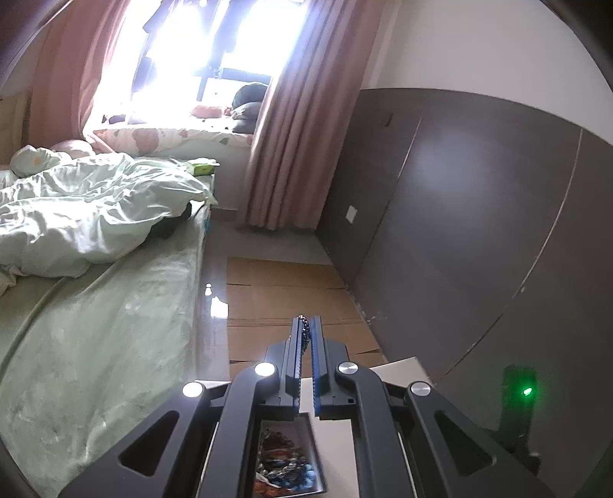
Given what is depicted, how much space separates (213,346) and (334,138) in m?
1.43

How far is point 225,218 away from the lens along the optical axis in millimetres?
1654

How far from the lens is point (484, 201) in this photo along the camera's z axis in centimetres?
60.7

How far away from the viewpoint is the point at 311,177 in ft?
5.06

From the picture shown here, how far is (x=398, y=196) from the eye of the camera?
1028mm

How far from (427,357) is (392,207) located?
69.7cm

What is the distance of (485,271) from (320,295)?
860 mm

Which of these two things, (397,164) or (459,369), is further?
(397,164)

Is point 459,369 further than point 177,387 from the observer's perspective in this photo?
Yes

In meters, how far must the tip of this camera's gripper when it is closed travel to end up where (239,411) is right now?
0.08

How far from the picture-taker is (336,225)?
1570mm

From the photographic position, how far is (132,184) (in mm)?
562

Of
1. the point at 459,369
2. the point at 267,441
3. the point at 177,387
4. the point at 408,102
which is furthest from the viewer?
the point at 408,102

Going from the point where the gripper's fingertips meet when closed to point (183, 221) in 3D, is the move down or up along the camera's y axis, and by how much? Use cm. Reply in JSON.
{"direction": "up", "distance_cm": 16.5}

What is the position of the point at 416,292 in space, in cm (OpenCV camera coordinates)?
(45.3, 12.3, 89.4)

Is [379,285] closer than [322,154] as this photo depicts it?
Yes

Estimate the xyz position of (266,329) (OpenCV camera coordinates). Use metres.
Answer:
(-0.177, 0.292, 0.993)

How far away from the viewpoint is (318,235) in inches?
71.58

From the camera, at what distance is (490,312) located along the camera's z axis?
0.57 metres

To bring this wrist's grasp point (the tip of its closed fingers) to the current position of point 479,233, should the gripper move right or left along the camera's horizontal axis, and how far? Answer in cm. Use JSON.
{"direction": "right", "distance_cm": 58.1}

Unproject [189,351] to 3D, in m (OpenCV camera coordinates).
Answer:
(-0.216, 0.164, 0.374)

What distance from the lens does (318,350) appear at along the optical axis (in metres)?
0.09

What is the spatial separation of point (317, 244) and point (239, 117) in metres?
1.11

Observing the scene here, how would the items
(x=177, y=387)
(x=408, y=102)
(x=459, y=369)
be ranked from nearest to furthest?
(x=177, y=387) → (x=459, y=369) → (x=408, y=102)

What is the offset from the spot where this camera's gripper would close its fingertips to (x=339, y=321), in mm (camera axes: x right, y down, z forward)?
(165, 260, 1026)

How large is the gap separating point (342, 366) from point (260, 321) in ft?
3.26

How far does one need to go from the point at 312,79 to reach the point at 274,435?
1585 millimetres
